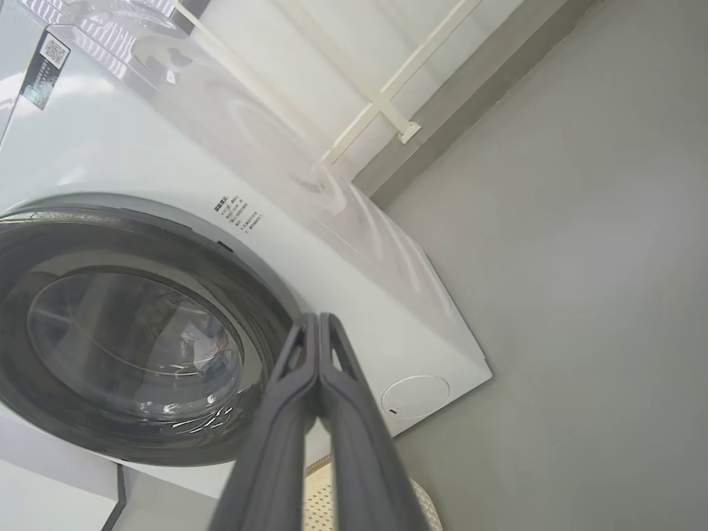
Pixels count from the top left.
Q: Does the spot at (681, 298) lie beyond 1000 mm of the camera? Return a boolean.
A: false
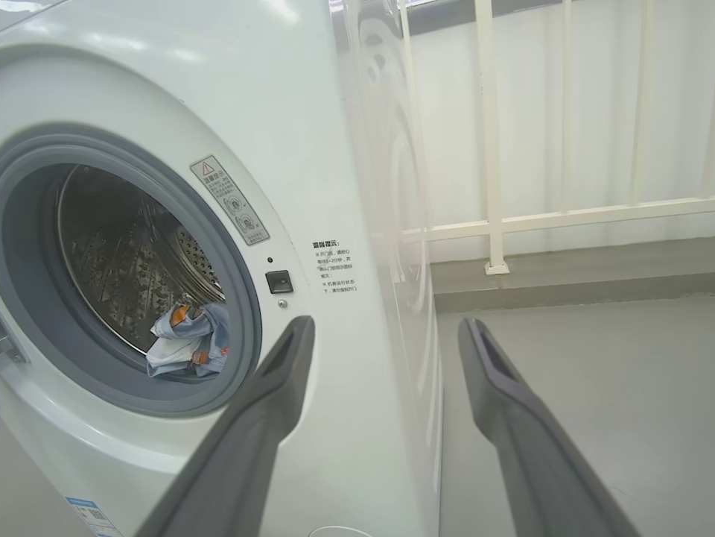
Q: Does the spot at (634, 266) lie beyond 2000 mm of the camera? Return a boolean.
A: false
